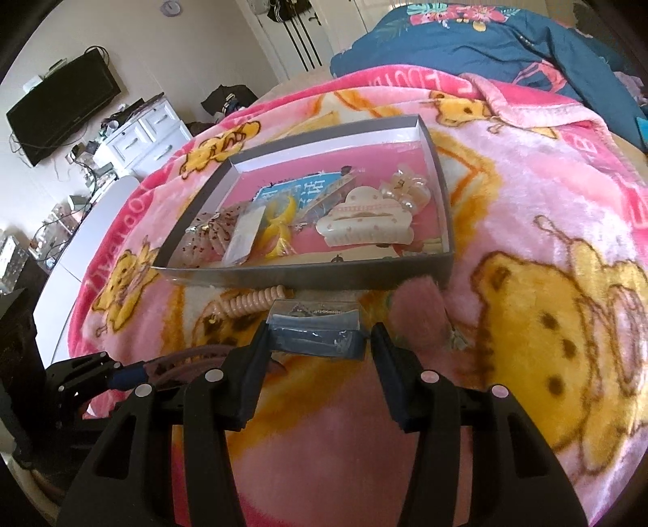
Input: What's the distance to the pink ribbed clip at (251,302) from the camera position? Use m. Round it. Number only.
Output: 0.20
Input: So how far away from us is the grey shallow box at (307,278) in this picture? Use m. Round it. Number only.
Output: 0.18
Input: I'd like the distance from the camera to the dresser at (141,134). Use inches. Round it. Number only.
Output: 39
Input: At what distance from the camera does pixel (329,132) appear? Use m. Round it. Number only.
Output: 0.30
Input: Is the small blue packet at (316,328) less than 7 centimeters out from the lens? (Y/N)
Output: N.
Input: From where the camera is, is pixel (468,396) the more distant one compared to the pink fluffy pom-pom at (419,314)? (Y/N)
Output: N.
